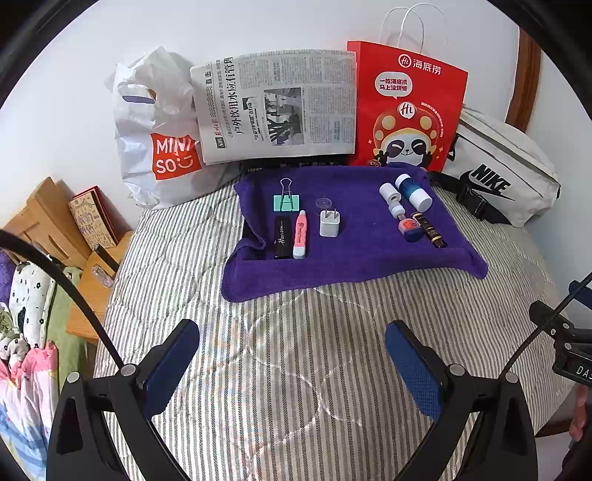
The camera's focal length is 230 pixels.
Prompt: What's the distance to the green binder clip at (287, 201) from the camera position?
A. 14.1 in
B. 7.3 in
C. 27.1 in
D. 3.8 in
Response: A

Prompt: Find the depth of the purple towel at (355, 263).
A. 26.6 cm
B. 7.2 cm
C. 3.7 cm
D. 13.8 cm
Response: A

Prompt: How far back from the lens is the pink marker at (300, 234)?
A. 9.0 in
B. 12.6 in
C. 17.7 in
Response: B

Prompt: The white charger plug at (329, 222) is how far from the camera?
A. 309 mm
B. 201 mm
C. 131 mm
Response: A

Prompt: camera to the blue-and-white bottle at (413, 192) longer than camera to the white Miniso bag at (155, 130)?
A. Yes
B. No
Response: A

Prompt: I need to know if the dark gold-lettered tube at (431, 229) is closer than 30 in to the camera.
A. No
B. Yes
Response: B

